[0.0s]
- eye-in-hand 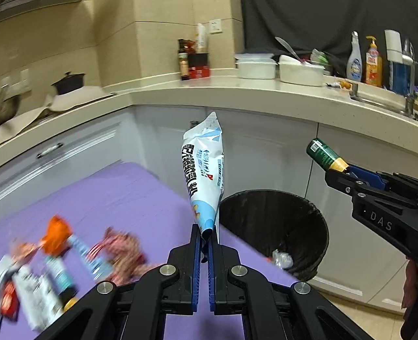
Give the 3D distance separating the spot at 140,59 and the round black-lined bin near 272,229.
93.9 centimeters
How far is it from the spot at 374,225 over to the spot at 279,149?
45.6 centimeters
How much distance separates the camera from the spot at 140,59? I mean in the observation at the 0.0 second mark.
85.3 centimeters
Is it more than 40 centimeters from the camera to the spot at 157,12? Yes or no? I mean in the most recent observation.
Yes
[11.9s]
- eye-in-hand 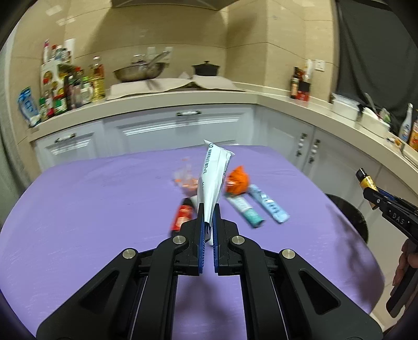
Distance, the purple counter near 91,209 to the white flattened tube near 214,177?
24.5 centimeters
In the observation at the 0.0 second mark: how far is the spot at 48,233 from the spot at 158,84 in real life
93.8 centimeters
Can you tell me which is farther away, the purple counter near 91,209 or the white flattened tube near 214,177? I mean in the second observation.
The purple counter
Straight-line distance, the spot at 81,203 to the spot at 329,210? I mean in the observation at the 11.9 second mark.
48.8 centimeters
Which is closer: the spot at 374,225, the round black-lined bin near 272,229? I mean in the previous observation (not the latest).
The spot at 374,225
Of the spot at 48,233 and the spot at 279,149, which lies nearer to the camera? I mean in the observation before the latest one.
The spot at 48,233
